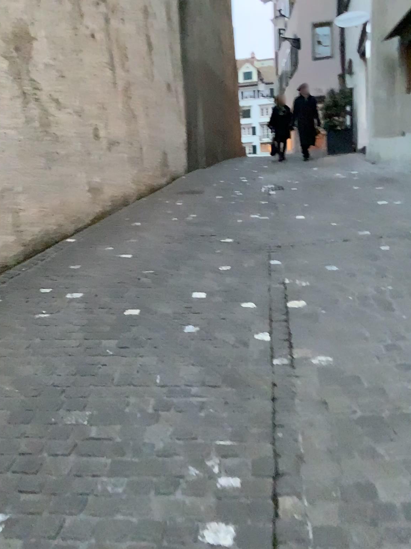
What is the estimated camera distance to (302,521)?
169cm

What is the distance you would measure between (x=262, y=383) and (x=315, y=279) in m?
1.55

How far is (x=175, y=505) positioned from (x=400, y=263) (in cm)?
291

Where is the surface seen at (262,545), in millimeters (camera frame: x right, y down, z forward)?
(163, 769, 1606)

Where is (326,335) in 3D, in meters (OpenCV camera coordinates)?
(0.65, 0.33, 3.02)

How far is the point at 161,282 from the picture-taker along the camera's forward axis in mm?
4076

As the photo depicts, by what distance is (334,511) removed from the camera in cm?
172

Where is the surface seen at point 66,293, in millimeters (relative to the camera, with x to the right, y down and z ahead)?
(-981, 131, 3941)

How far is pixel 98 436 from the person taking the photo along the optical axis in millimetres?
2171

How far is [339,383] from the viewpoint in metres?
2.50

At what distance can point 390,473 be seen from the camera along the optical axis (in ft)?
6.13

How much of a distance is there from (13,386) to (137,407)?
25.7 inches

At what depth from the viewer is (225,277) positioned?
4134 millimetres

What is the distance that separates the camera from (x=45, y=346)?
3048 mm

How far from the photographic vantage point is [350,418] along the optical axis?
2215 millimetres

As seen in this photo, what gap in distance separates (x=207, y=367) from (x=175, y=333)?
481 millimetres

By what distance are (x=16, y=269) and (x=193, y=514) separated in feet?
11.1
